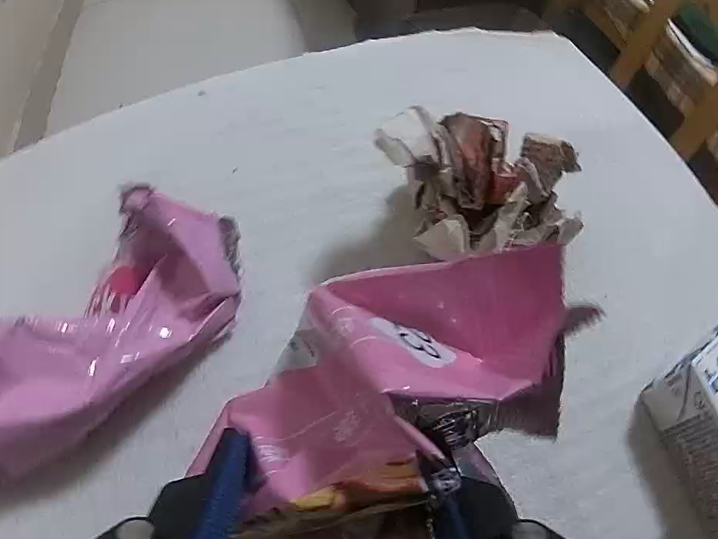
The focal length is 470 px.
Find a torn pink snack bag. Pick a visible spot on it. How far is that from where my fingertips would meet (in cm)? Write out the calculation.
Where the fingertips would meet: pixel (332, 452), depth: about 13.1 cm
Torn pink snack bag: pixel (471, 329), depth: about 10.6 cm
Ahead = object depth - fingertip depth = 10.6 - 13.1 = -2.5 cm
Right of the fingertips: about 3.2 cm
Down from the fingertips: about -3.5 cm
Total distance = sqrt(ahead^2 + right^2 + down^2) = sqrt((-2.5)^2 + 3.2^2 + (-3.5)^2) = 5.4 cm
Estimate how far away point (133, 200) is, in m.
0.148
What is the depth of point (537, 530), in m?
0.074
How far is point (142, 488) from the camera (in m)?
0.145
